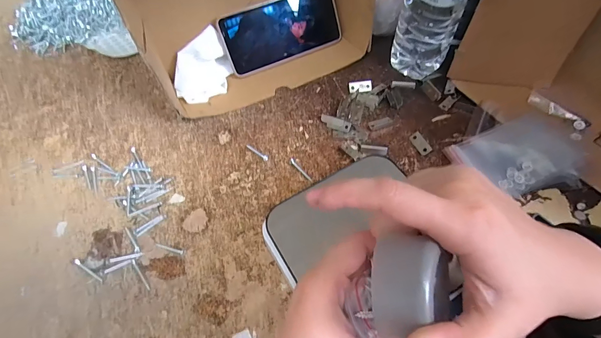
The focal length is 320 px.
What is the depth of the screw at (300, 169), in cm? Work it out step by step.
Edges: (290, 158), (312, 181)
Actual span ≈ 3.5 cm
Span in the image = √((312 - 290)² + (181 - 158)²) = 32 px
Depth = focal length · actual span / span in the image = 320 · 3.5 / 32 = 35.0 cm
